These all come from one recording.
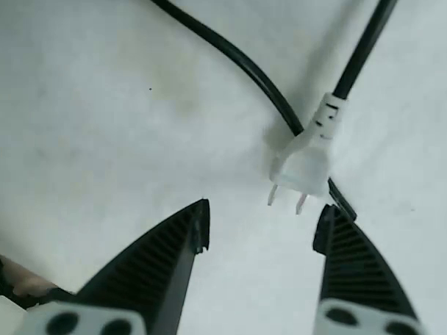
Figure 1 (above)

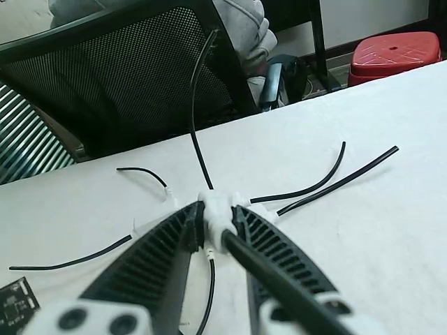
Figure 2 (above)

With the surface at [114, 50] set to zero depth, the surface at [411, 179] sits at -23 cm.
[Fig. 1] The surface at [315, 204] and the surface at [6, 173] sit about 15 cm from each other.
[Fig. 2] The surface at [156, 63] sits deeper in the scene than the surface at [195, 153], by 11 cm.
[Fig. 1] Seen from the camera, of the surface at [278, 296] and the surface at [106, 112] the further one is the surface at [278, 296].
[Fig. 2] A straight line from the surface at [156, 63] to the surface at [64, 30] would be 14 cm long.
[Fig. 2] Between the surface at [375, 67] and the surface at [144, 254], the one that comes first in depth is the surface at [144, 254].
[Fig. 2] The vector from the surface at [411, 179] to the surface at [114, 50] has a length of 45 cm.
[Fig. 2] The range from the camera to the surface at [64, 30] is 48 cm.
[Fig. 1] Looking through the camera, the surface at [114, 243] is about 18 cm away.
